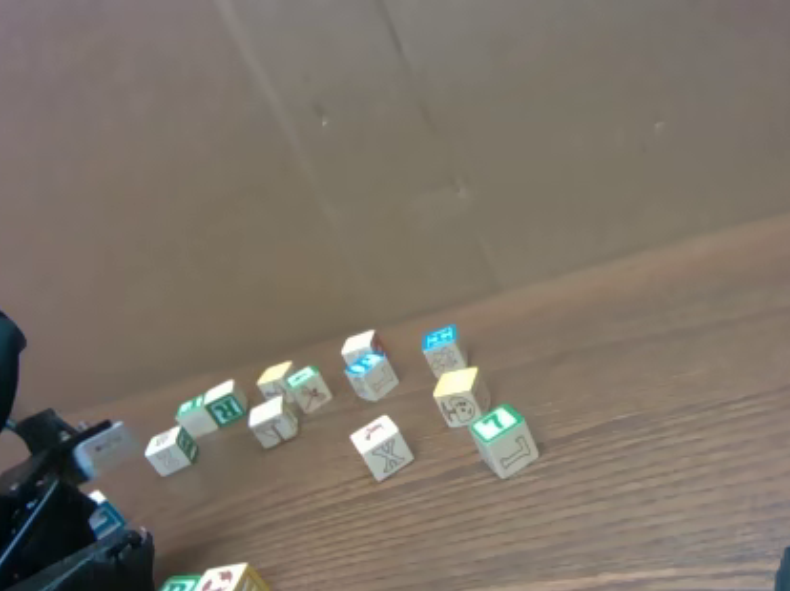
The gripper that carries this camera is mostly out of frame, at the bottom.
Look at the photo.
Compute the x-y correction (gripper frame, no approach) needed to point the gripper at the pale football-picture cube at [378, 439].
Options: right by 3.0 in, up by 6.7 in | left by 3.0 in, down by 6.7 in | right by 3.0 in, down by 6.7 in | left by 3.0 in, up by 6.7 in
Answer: left by 3.0 in, down by 6.7 in
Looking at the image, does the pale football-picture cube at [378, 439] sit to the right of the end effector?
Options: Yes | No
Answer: No
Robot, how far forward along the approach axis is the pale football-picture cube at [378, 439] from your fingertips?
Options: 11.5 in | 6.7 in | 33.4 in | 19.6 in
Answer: 11.5 in
